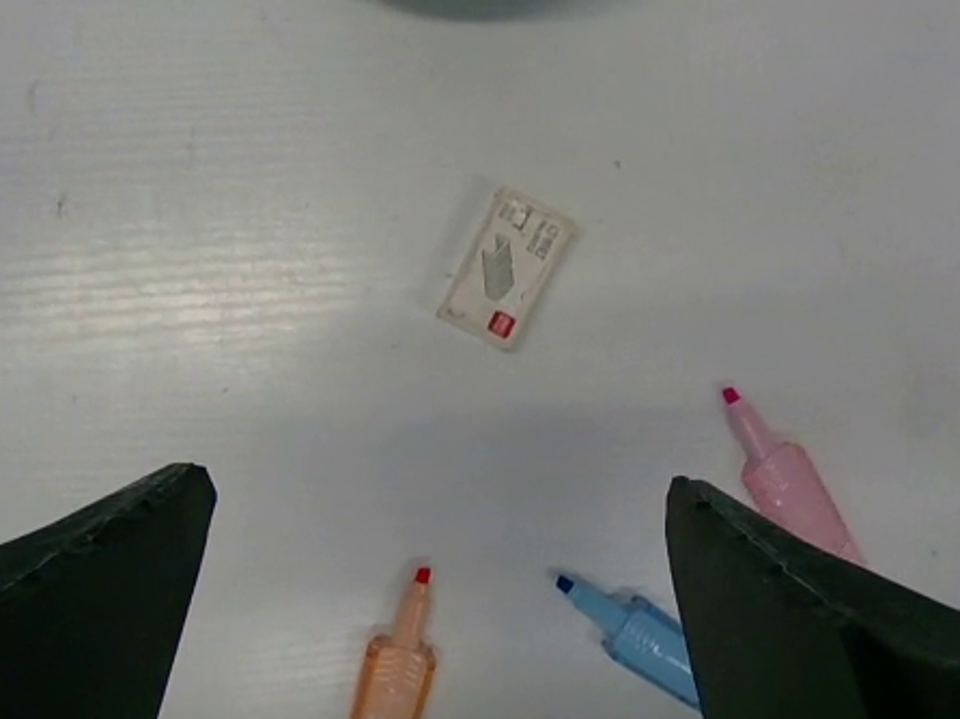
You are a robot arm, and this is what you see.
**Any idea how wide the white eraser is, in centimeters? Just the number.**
3.0

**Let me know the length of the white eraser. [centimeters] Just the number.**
5.4

